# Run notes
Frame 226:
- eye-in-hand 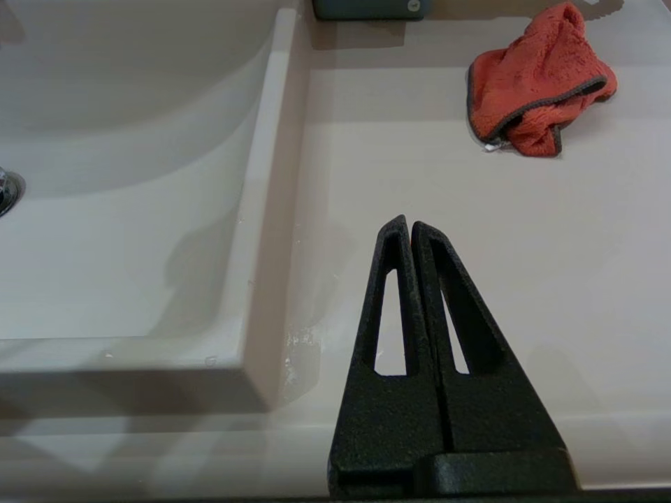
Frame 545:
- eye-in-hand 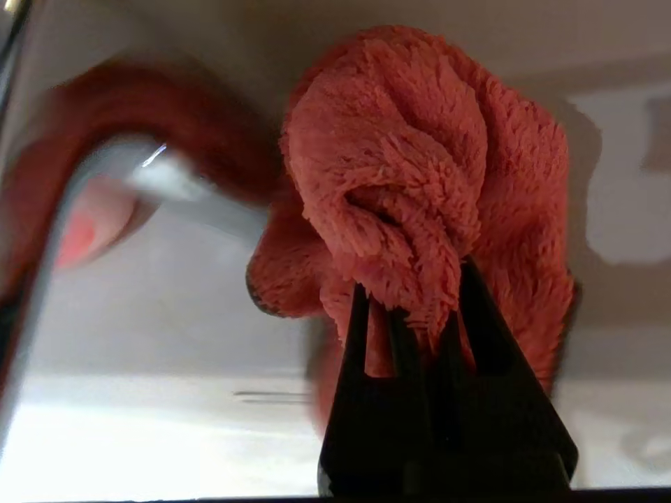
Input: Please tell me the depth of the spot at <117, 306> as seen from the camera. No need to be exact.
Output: 207mm
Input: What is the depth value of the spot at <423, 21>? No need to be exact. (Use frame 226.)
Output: 441mm
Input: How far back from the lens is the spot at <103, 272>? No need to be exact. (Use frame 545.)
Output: 214mm
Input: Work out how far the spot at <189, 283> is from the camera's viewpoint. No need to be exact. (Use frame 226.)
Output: 317mm
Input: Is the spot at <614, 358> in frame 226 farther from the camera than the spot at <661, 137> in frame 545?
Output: Yes
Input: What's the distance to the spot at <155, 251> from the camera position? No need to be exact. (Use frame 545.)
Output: 204mm
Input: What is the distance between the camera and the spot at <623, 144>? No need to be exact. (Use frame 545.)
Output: 133mm
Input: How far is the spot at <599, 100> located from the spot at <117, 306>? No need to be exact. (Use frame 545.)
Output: 209mm
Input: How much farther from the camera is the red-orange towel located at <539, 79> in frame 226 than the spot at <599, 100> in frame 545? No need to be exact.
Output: 189mm
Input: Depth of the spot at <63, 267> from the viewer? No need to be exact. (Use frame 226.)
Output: 371mm
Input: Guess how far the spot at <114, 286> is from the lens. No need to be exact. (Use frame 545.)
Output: 210mm
